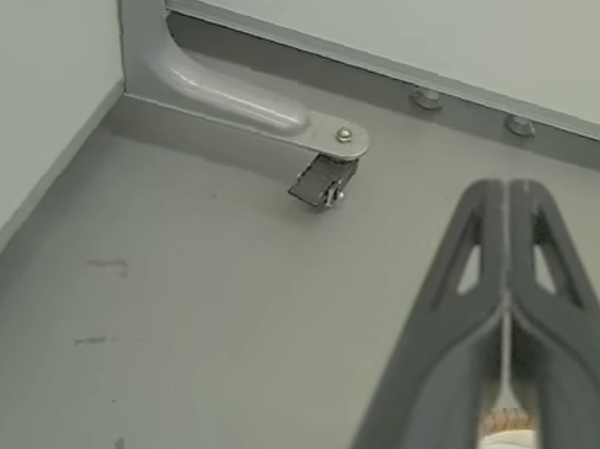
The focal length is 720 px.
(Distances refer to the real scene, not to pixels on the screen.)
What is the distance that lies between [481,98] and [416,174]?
0.341ft

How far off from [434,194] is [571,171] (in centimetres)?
17.7

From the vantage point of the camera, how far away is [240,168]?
2.315 ft

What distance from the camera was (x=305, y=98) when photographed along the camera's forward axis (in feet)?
2.551

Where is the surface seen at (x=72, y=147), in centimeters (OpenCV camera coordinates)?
(-16.7, -6.0, 59.2)

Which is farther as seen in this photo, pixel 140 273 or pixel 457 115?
pixel 457 115

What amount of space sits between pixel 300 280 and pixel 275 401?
0.365ft

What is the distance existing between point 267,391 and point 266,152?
249 millimetres

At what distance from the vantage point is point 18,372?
0.564 metres

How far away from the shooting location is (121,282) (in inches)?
24.30

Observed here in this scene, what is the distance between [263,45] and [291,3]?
0.131 meters

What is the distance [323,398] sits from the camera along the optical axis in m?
0.569

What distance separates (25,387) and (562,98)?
20.57 inches

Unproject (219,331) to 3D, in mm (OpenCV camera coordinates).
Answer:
(-58, 83, 598)

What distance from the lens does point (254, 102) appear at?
633 millimetres

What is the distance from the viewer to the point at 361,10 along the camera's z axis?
2.211 ft

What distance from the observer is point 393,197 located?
2.317 ft

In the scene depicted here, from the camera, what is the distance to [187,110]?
0.636 metres

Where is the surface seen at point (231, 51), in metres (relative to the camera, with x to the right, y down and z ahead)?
(-0.072, -0.191, 0.808)
